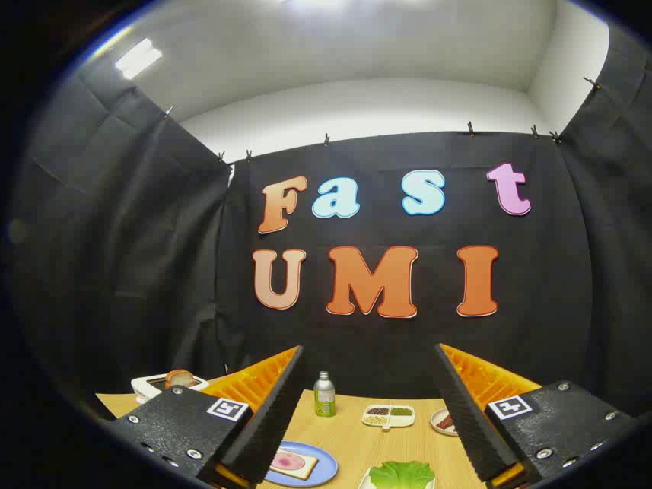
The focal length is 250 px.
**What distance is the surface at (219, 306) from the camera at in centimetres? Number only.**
128.4

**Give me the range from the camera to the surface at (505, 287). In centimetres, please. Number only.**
77.8

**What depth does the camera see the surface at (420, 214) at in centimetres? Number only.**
99.8

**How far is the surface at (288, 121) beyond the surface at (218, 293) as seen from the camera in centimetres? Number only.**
87.7

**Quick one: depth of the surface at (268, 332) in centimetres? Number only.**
115.4

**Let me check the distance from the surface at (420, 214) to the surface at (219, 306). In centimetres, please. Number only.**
117.7

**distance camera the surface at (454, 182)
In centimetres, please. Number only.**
98.6

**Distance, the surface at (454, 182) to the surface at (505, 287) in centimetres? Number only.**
57.8

